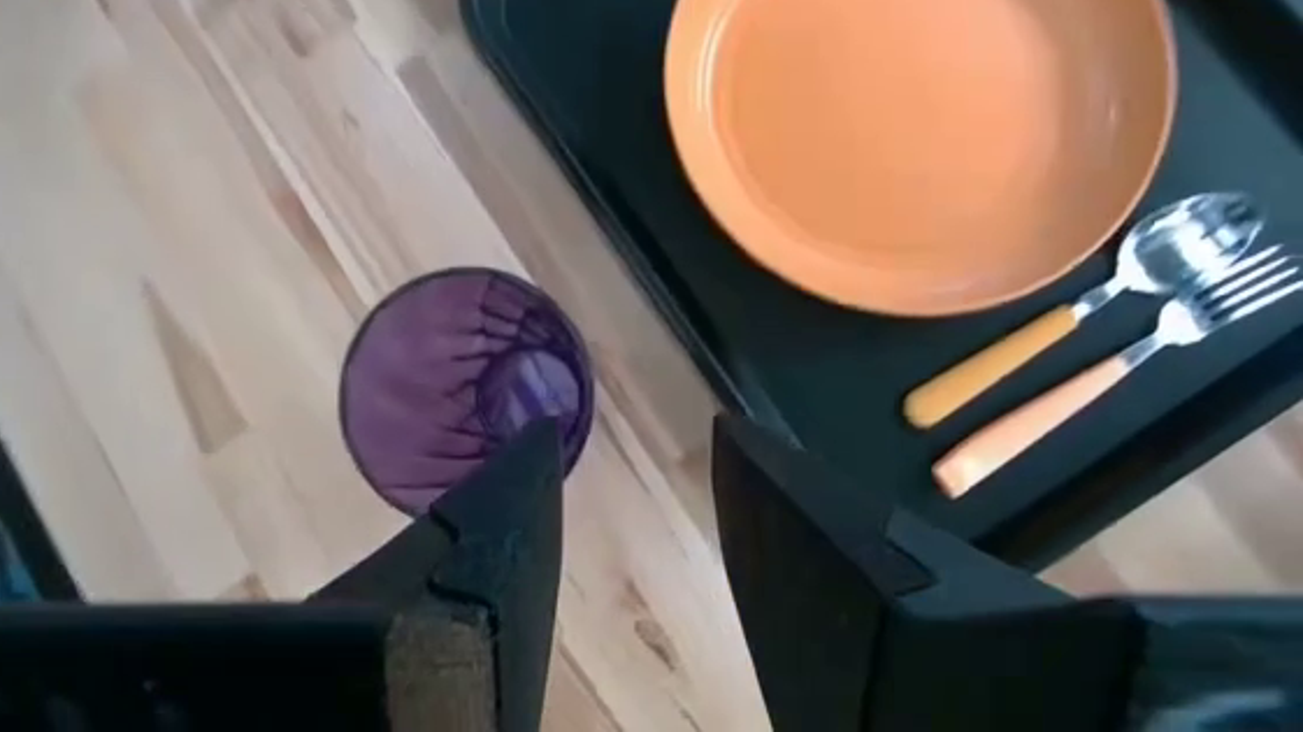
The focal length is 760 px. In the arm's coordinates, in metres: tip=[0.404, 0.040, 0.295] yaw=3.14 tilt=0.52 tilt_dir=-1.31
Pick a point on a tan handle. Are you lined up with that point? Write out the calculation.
Tan handle: pixel (965, 382)
Where the gripper would land: (675, 428)
Gap right in the picture ≈ 0.148 m
Gap up in the picture ≈ 0.023 m
Picture right, in the arm's axes = (cos(yaw), sin(yaw)) = (cos(3.14), sin(3.14)) = (-1.000, 0.002)
Picture up, in the arm's axes = (-sin(yaw), cos(yaw)) = (-0.002, -1.000)
Move = gap right · picture right + gap up · picture up = 0.148 · (-1.000, 0.002) + 0.023 · (-0.002, -1.000) = (-0.148, -0.023) m
New position = tip + move = (0.404, 0.040) + (-0.148, -0.023) = (0.256, 0.017) m
Distance to move = √((-0.148)² + (-0.023)²) = 0.150 m
Lined up (within 0.02 m)? 0.150 ≥ 0.02, so no
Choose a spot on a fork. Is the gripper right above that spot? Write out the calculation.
Fork: pixel (1260, 280)
Where the gripper would land: (675, 428)
Gap right in the picture ≈ 0.294 m
Gap up in the picture ≈ 0.073 m
Picture right, in the arm's axes = (cos(yaw), sin(yaw)) = (cos(3.14), sin(3.14)) = (-1.000, 0.002)
Picture up, in the arm's axes = (-sin(yaw), cos(yaw)) = (-0.002, -1.000)
Move = gap right · picture right + gap up · picture up = 0.294 · (-1.000, 0.002) + 0.073 · (-0.002, -1.000) = (-0.294, -0.072) m
New position = tip + move = (0.404, 0.040) + (-0.294, -0.072) = (0.110, -0.032) m
Distance to move = √((-0.294)² + (-0.072)²) = 0.303 m
Lined up (within 0.02 m)? 0.303 ≥ 0.02, so no
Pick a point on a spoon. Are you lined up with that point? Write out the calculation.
Spoon: pixel (1188, 242)
Where the gripper would land: (675, 428)
Gap right in the picture ≈ 0.260 m
Gap up in the picture ≈ 0.092 m
Picture right, in the arm's axes = (cos(yaw), sin(yaw)) = (cos(3.14), sin(3.14)) = (-1.000, 0.002)
Picture up, in the arm's axes = (-sin(yaw), cos(yaw)) = (-0.002, -1.000)
Move = gap right · picture right + gap up · picture up = 0.260 · (-1.000, 0.002) + 0.092 · (-0.002, -1.000) = (-0.260, -0.091) m
New position = tip + move = (0.404, 0.040) + (-0.260, -0.091) = (0.144, -0.051) m
Distance to move = √((-0.260)² + (-0.091)²) = 0.275 m
Lined up (within 0.02 m)? 0.275 ≥ 0.02, so no
